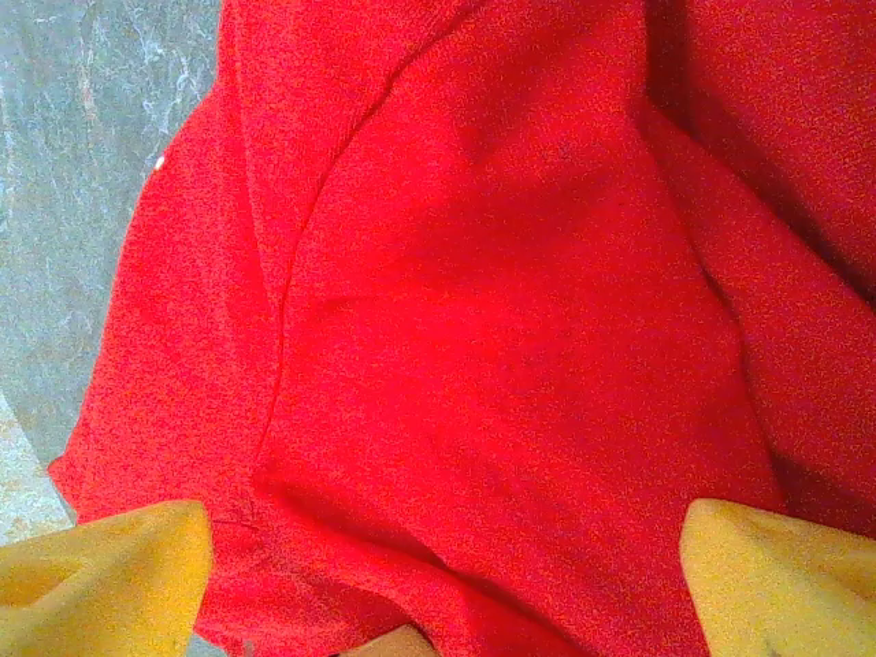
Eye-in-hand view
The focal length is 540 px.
Report the distance the red cloth at pixel (490,284) lies ahead of the fingertips along the gripper's heading. Tell me briefly. -> Something like 28 millimeters.
In which direction and by how much should the end effector translate sideways to align with the red cloth at pixel (490,284)? Tell me briefly. -> Approximately 9 millimeters right.
